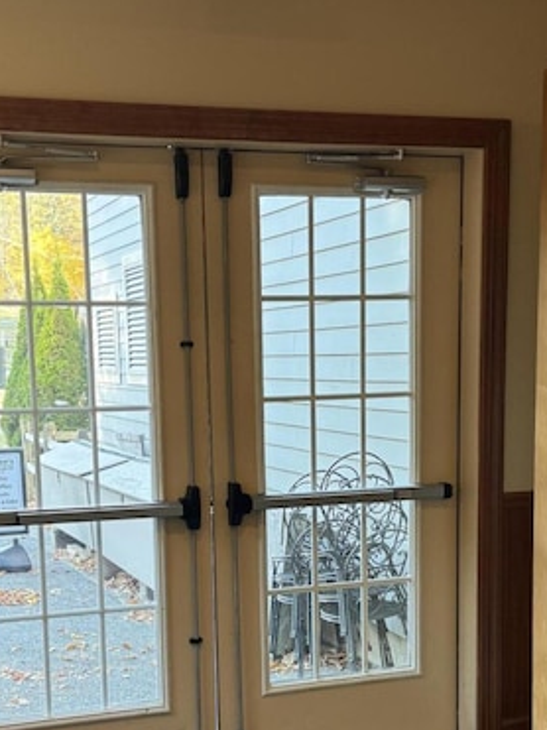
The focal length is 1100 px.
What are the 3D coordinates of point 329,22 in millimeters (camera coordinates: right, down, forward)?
(176, -1060, 3667)

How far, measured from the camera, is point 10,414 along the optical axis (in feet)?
11.1

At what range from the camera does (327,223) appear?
3734 mm

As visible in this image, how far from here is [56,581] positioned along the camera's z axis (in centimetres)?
342

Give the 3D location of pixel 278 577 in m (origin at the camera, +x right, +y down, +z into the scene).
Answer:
(0.02, 0.73, 3.70)

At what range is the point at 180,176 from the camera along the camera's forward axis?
11.7 feet

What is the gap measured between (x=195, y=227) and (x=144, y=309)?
31cm

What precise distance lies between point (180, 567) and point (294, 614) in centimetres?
45

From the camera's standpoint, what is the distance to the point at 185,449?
3568mm

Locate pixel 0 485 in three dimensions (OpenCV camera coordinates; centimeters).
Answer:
(-84, 37, 337)

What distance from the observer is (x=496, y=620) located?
384 centimetres

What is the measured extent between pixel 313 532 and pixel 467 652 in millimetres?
738

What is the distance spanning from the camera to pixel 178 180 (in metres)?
3.56

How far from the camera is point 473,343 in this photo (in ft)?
12.6

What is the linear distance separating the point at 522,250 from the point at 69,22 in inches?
65.0

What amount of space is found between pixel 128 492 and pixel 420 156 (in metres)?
1.50

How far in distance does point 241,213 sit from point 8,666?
1.63 meters

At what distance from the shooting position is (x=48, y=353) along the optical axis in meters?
3.42
